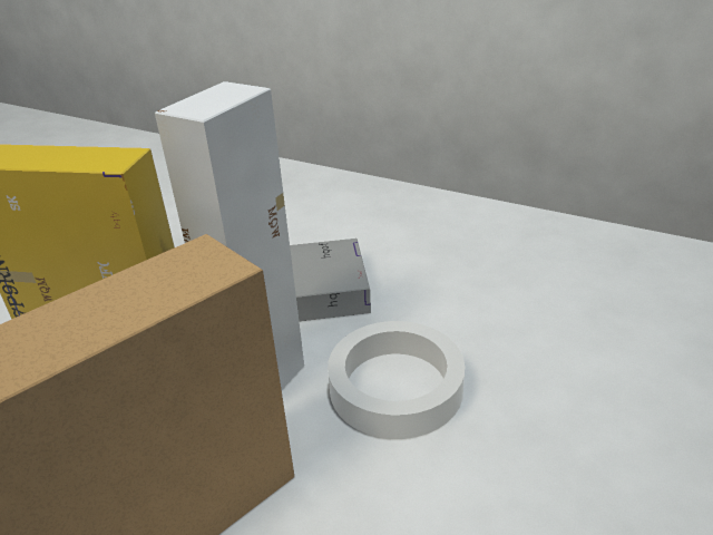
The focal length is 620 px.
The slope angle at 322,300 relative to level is 89 deg.
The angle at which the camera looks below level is 34 deg.
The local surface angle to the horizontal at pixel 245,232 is 90 deg.
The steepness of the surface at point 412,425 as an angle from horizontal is 90 deg.
